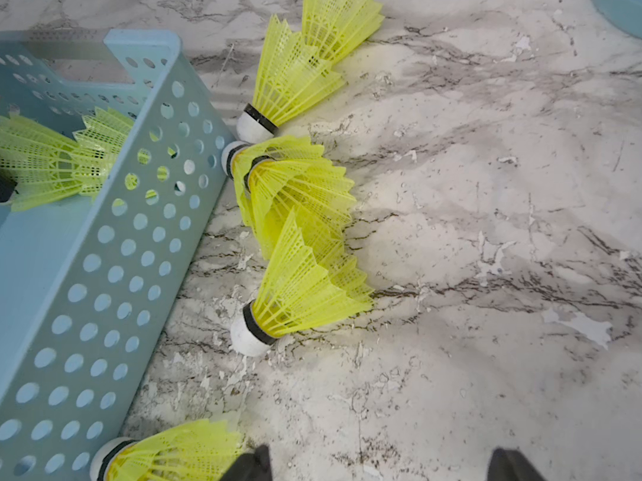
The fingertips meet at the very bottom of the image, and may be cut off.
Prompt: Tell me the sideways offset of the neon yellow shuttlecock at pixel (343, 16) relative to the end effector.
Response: left: 2.0 cm

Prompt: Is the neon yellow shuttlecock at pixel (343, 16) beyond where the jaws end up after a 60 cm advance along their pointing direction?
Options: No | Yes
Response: No

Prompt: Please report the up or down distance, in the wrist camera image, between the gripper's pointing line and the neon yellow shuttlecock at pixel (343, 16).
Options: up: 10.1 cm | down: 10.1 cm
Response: up: 10.1 cm

